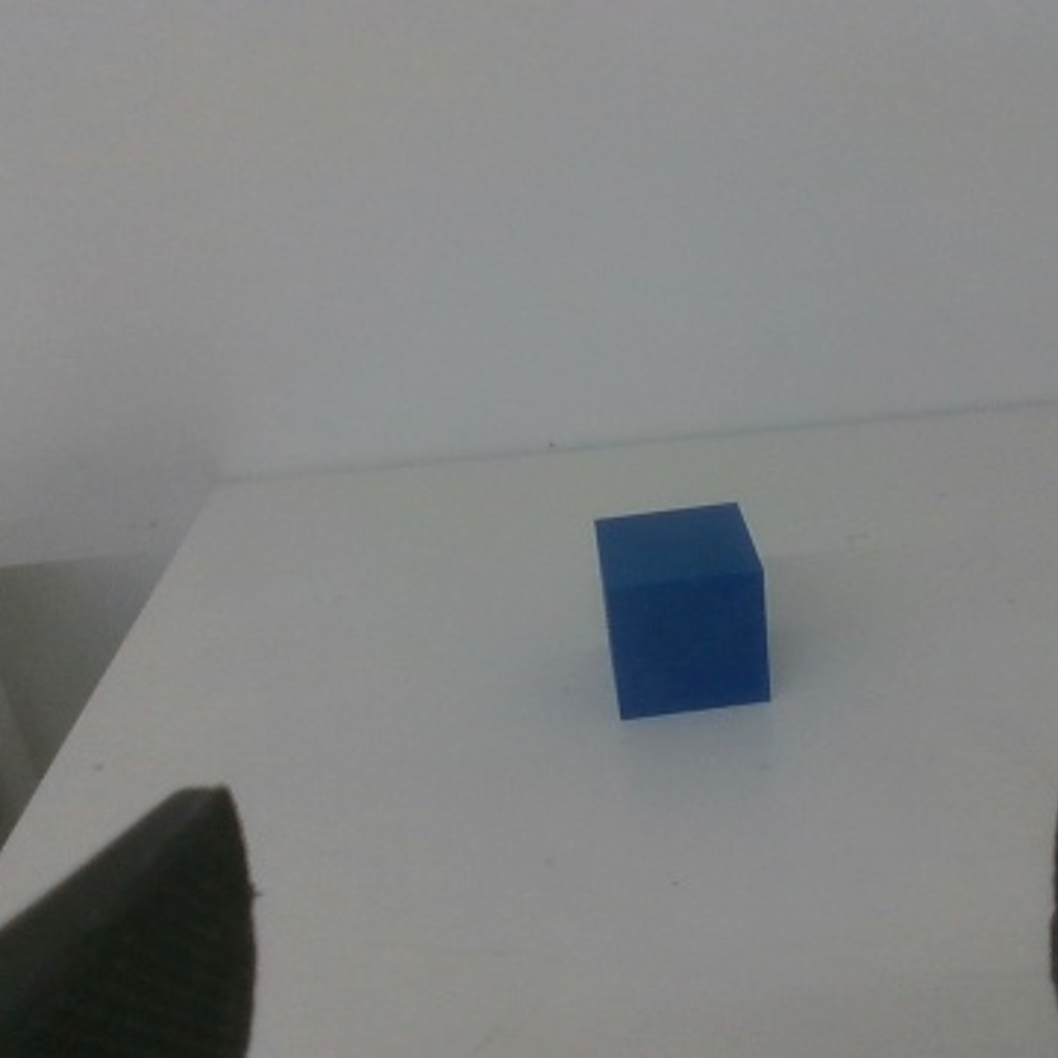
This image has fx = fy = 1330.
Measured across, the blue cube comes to 5 cm.
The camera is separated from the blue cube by 42 cm.
